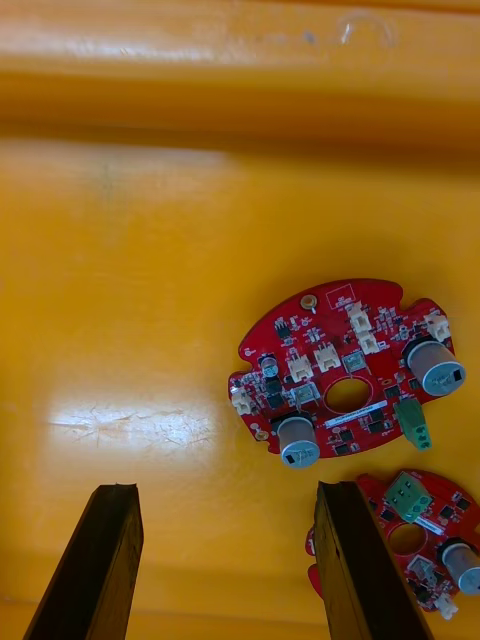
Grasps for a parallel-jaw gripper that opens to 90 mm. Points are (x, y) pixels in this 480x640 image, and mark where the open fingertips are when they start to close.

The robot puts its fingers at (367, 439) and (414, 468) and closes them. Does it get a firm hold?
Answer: No

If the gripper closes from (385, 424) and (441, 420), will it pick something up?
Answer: Yes

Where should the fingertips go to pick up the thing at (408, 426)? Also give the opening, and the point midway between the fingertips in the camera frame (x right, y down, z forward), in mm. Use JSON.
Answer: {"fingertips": [[375, 428], [450, 415]], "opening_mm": 31, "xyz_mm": [78, 48, 167]}

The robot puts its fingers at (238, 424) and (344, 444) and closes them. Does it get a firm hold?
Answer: Yes

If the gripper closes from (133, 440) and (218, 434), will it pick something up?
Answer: No

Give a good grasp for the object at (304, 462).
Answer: [[252, 437], [339, 425]]

